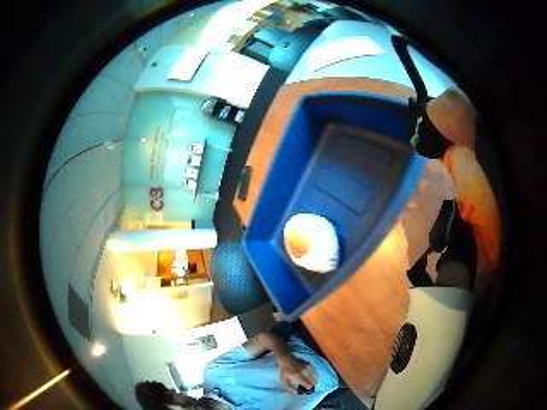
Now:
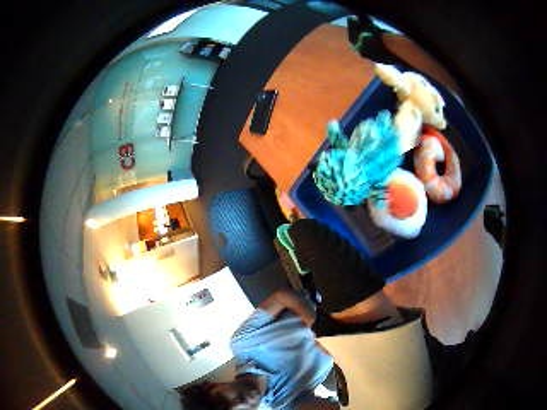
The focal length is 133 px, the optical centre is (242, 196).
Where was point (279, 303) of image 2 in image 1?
[260, 343]
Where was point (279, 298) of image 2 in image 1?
[261, 338]
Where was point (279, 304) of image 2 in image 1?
[259, 345]
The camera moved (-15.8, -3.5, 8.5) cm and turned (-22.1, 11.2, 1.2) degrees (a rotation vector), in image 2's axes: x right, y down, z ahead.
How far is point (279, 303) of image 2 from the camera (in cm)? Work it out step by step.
Match in image 1: (260, 343)
Lens distortion: too large to triangulate
Estimated depth ≈ 47.1 cm
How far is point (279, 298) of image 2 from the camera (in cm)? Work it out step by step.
Match in image 1: (261, 338)
Lens distortion: too large to triangulate
Estimated depth ≈ 48.5 cm
